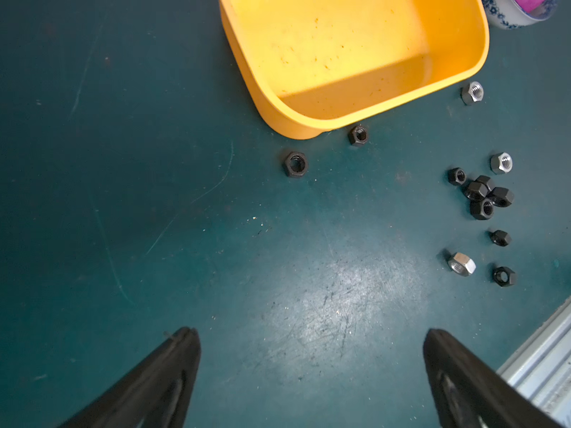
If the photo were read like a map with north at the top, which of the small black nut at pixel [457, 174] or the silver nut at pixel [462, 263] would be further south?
the silver nut
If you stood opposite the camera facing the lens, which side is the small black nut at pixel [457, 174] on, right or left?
left
